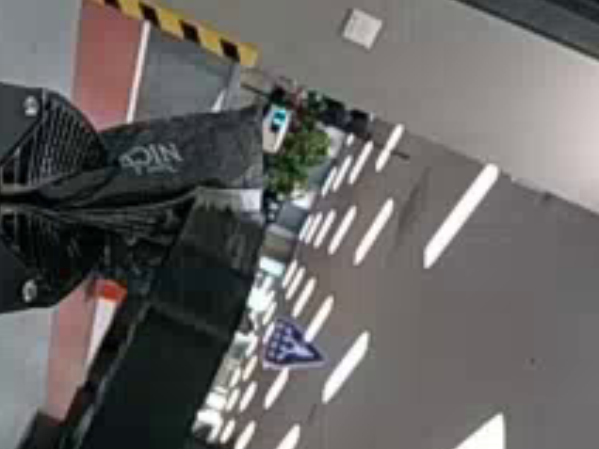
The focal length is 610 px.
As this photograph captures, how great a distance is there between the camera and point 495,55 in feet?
7.67

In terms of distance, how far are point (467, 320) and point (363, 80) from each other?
2.02m

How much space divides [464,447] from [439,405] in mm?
503

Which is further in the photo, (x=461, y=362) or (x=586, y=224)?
(x=461, y=362)

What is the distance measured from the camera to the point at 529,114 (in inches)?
96.84

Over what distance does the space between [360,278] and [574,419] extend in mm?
3360

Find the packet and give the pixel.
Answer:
(185, 156)

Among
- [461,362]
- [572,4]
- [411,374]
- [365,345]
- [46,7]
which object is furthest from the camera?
[365,345]

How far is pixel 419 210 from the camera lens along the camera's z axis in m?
5.31

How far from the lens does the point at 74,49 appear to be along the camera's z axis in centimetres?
296.0

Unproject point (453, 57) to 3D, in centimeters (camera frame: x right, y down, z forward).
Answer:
(60.6, -65.9, 238.3)

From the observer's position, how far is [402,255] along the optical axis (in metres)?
5.34

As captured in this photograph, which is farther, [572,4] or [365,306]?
[365,306]

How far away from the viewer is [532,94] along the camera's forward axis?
240.5cm

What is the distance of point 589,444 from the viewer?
95.65 inches

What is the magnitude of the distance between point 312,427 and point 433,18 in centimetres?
402.9

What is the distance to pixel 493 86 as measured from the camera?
2421mm

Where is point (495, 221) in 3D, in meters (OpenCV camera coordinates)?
(1.317, -0.022, 4.111)
